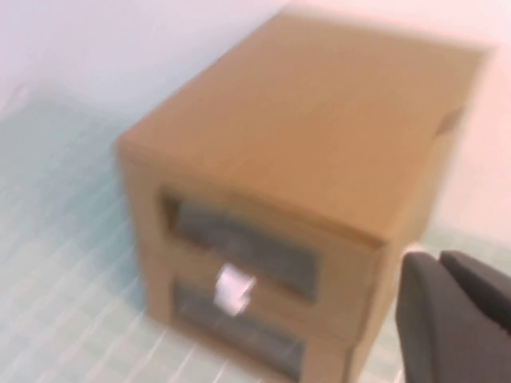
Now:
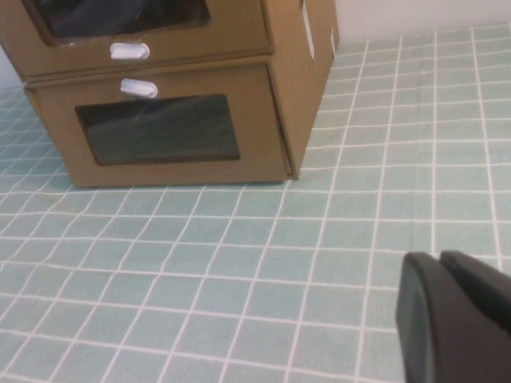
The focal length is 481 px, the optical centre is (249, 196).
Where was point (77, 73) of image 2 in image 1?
[183, 263]
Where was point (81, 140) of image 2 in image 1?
[166, 295]
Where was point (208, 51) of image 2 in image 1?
[303, 317]
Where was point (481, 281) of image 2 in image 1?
on the gripper
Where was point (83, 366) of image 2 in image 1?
out of view
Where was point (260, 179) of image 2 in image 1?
out of view
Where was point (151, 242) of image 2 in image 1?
out of view
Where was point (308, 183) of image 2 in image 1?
out of view
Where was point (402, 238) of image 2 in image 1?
out of view
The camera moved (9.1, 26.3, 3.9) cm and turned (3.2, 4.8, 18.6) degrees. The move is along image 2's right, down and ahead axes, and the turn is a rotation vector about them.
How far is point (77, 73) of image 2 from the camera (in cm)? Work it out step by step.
Same point in image 1: (183, 263)
Lens distortion: small
Without the rotation = (183, 263) rotated by (-3.2, -4.8, -18.6) degrees = (171, 316)
Disparity in y = 316 − 73 = 243 px
Pixels from centre = 316 − 196 = 120 px
Depth = (focal length × move down − pixels from centre × move ahead) / disparity = (481 × 26.3 − 120 × 3.9) / 243 = (12650.3 − 468) / 243 = 12182.3 / 243 = 50.1 cm
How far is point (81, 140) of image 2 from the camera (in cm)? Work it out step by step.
Same point in image 1: (166, 295)
Lens distortion: small
Without the rotation = (166, 295) rotated by (-3.2, -4.8, -18.6) degrees = (165, 353)
Disparity in y = 353 − 140 = 213 px
Pixels from centre = 353 − 196 = 157 px
Depth = (focal length × move down − pixels from centre × move ahead) / disparity = (481 × 26.3 − 157 × 3.9) / 213 = (12650.3 − 612.3) / 213 = 12038 / 213 = 56.5 cm
